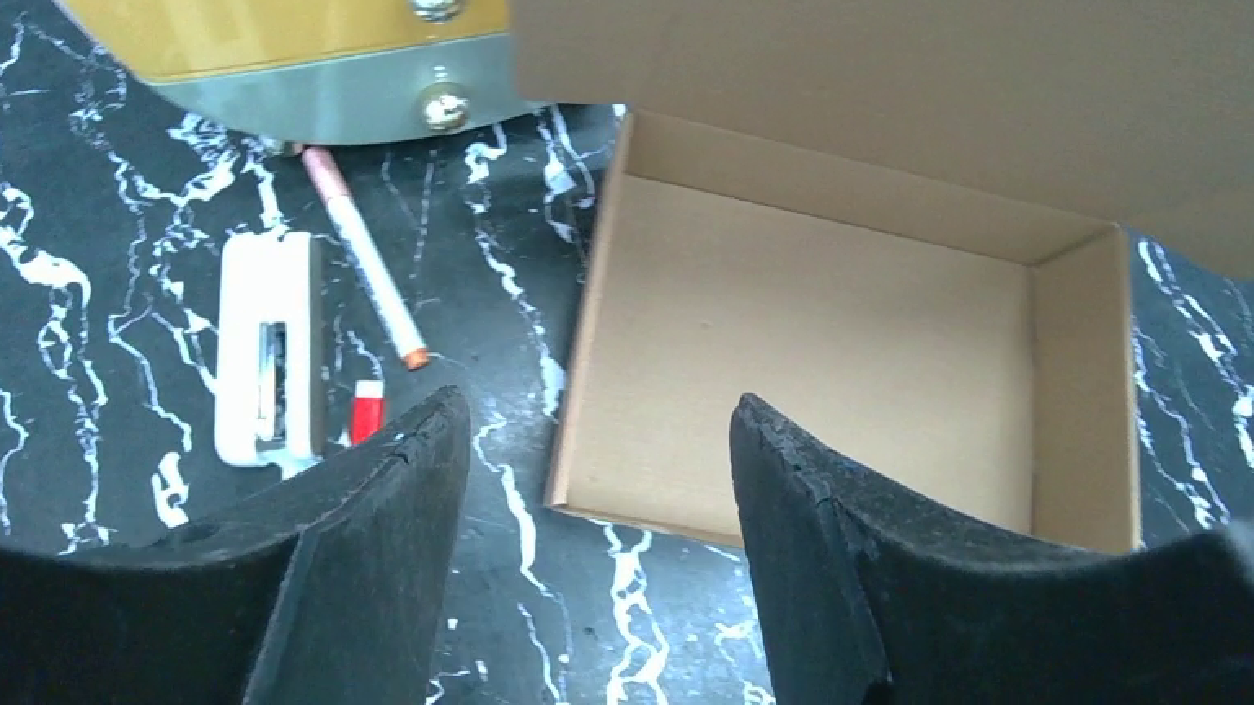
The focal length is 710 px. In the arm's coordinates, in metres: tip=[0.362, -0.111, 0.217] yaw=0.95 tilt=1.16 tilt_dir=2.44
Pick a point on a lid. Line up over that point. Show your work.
Lid: at (1060, 67)
Spot straight below the gripper: (530, 468)
Offset right in the picture: about 0.139 m
Offset up in the picture: about 0.106 m
Picture right, in the arm's axes = (cos(yaw), sin(yaw)) = (cos(0.95), sin(0.95)) = (0.582, 0.813)
Picture up, in the arm's axes = (-sin(yaw), cos(yaw)) = (-0.813, 0.582)
Move = offset right * picture right + offset up * picture up = 0.139 * (0.582, 0.813) + 0.106 * (-0.813, 0.582) = (-0.005, 0.175) m
New position = tip + move = (0.362, -0.111) + (-0.005, 0.175) = (0.357, 0.064) m
Distance to move = sqrt((-0.005)^2 + 0.175^2) = 0.175 m
Lined up already (within 0.02 m)? 0.175 >= 0.02, so no
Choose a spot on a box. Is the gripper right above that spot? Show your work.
Box: at (930, 97)
Spot straight below the gripper: (530, 468)
Offset right in the picture: about 0.118 m
Offset up in the picture: about 0.113 m
Picture right, in the arm's axes = (cos(yaw), sin(yaw)) = (cos(0.95), sin(0.95)) = (0.582, 0.813)
Picture up, in the arm's axes = (-sin(yaw), cos(yaw)) = (-0.813, 0.582)
Move = offset right * picture right + offset up * picture up = 0.118 * (0.582, 0.813) + 0.113 * (-0.813, 0.582) = (-0.023, 0.162) m
New position = tip + move = (0.362, -0.111) + (-0.023, 0.162) = (0.339, 0.051) m
Distance to move = sqrt((-0.023)^2 + 0.162^2) = 0.164 m
Lined up (within 0.02 m)? 0.164 >= 0.02, so no
